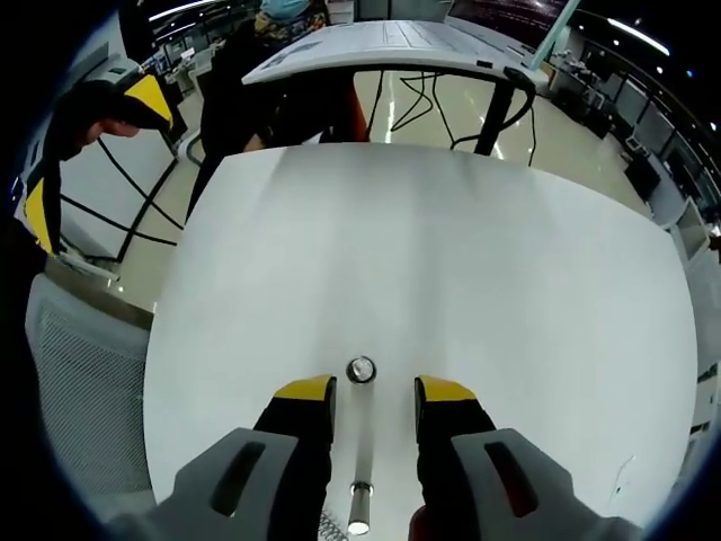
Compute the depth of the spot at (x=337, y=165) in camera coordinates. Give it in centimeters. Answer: 25.7 centimeters or so.
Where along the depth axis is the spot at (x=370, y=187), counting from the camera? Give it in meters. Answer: Somewhere near 0.239 meters.
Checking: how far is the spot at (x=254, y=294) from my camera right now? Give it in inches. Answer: Estimated at 7.4 inches.
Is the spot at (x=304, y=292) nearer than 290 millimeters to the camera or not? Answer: Yes.
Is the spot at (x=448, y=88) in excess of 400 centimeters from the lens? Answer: No.
